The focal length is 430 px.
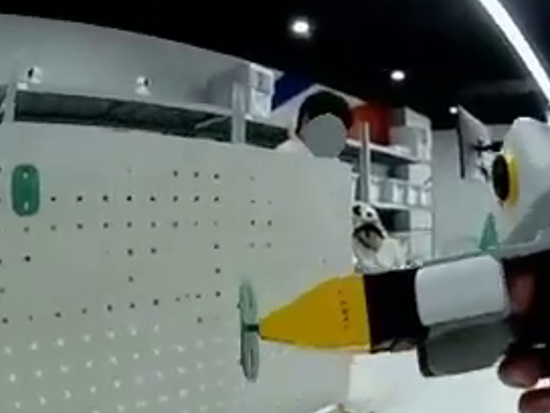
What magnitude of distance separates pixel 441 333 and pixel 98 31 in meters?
3.339

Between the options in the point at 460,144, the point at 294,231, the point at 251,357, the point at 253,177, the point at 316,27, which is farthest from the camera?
the point at 316,27

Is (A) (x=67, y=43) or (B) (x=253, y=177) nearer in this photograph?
(B) (x=253, y=177)

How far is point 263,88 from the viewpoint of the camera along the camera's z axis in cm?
321.7

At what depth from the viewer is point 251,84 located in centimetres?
311.2

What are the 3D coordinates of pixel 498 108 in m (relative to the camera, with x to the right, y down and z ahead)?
(3.009, -1.436, 5.181)

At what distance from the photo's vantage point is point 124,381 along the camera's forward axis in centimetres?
37.6

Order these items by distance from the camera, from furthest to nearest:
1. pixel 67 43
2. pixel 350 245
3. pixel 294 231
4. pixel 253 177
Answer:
pixel 67 43 → pixel 350 245 → pixel 294 231 → pixel 253 177

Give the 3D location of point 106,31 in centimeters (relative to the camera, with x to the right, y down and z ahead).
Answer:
(-125.6, -137.1, 289.2)

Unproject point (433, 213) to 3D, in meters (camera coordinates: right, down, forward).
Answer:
(2.034, 0.047, 5.248)

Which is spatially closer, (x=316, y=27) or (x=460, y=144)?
(x=460, y=144)

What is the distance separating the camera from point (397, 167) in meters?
4.991

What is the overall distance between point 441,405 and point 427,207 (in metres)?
4.679

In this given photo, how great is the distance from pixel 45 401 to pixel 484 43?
484.4 centimetres

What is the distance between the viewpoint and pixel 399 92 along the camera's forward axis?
5222mm

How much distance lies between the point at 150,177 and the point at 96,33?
2991 millimetres

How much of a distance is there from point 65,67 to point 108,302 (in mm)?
2839

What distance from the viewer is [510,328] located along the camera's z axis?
5.40 inches

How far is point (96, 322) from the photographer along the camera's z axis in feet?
1.189

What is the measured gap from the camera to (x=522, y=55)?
3.267m

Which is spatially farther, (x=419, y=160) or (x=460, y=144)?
(x=419, y=160)

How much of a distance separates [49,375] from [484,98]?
5.995 metres

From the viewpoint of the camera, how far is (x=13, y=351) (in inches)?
12.02
